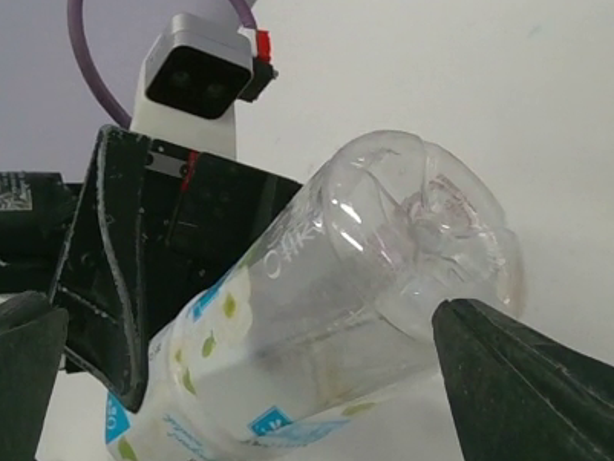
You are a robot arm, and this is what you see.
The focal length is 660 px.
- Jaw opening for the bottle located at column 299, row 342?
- Around 5.6 centimeters across.
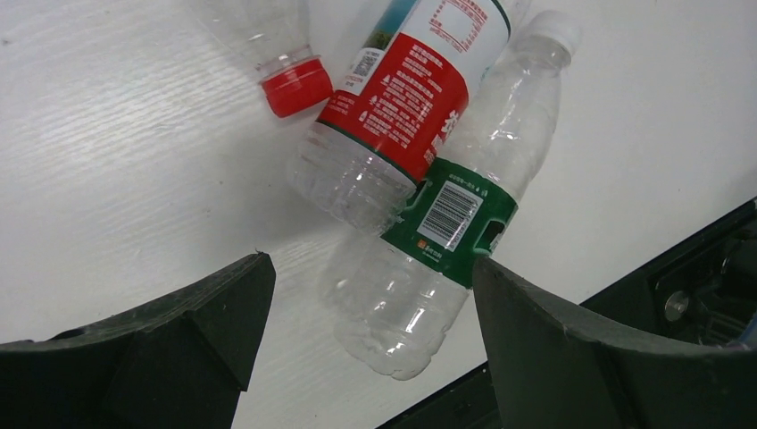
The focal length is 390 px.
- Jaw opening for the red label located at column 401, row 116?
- Around 4.7 centimeters across.
